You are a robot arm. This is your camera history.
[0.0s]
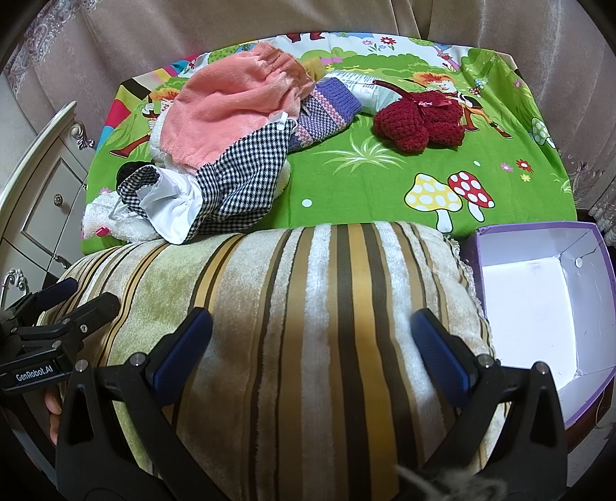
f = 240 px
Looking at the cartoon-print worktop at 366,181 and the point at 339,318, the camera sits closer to the point at 339,318.
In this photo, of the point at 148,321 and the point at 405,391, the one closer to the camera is the point at 405,391.
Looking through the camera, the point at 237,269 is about 13.2 cm away.
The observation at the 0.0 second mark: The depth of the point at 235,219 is 18.2 cm.
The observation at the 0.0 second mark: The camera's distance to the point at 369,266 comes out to 12.5 cm.
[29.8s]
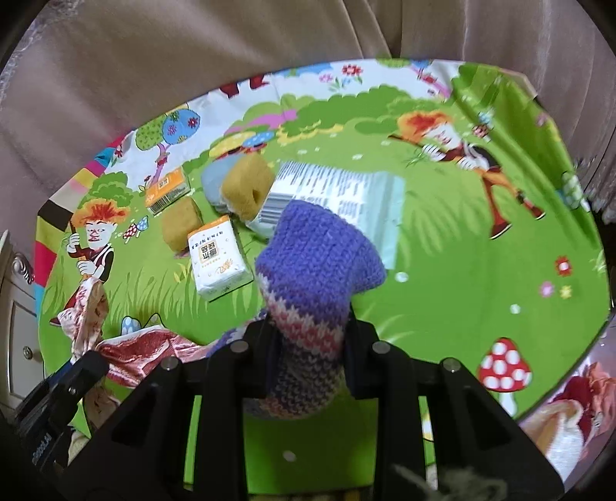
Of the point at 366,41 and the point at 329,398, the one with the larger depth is the point at 366,41.
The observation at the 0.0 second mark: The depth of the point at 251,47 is 49.5 cm.
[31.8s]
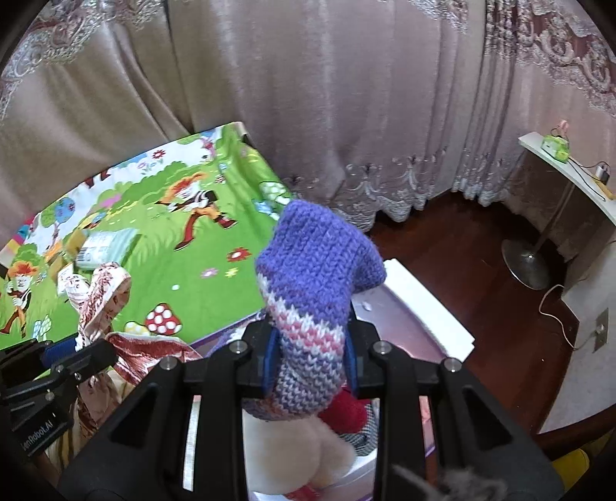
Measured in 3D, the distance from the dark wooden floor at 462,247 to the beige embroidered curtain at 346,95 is 101.4 cm.
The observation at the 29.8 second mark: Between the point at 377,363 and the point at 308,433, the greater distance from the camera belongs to the point at 308,433.
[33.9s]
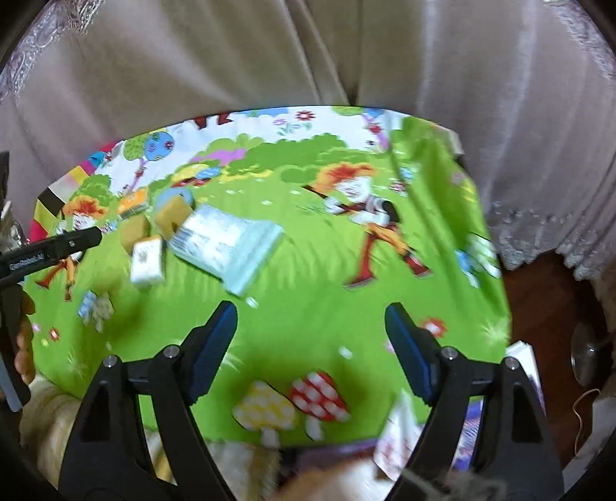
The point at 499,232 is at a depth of 65.6 cm.
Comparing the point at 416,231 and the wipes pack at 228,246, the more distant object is the point at 416,231.
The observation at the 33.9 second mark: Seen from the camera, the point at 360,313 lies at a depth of 25.2 cm.
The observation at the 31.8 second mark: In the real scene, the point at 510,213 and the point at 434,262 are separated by 90.4 cm, point to point.
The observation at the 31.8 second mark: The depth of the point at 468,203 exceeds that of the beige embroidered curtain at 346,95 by 76.1 cm.
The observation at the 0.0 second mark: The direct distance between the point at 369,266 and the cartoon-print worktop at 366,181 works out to 13.9 cm.
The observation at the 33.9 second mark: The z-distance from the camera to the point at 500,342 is 20.5 cm.
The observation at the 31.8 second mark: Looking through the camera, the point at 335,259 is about 9.0 cm away.
